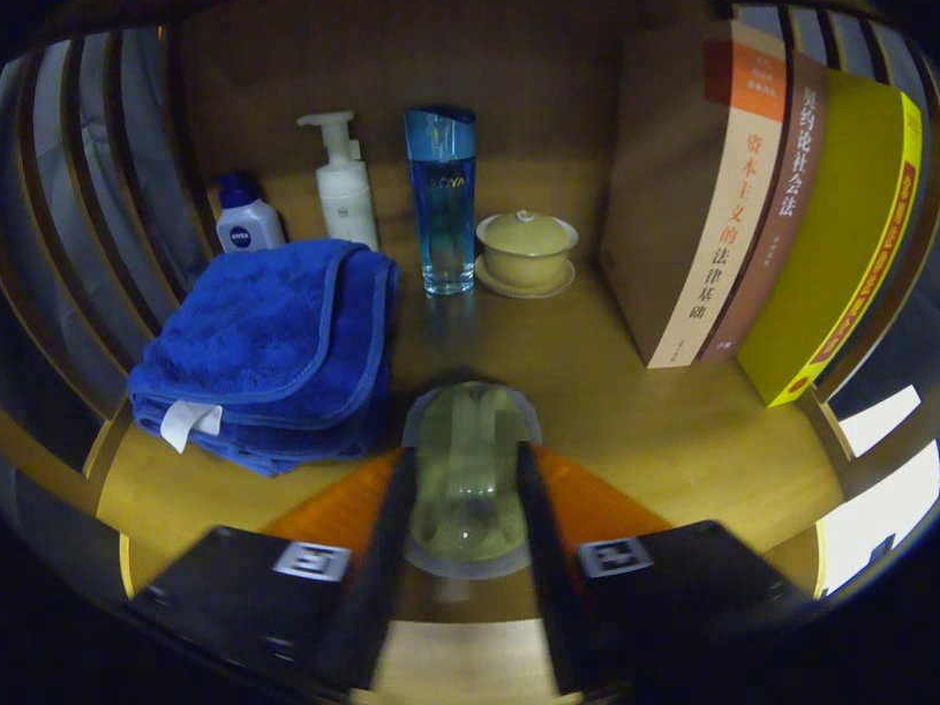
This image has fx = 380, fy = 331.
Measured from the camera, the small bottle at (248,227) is 302mm away.
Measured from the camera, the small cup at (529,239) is 286mm away.
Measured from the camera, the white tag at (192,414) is 168mm away.
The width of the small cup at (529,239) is 78mm.
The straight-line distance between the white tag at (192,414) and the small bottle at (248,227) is 209mm.
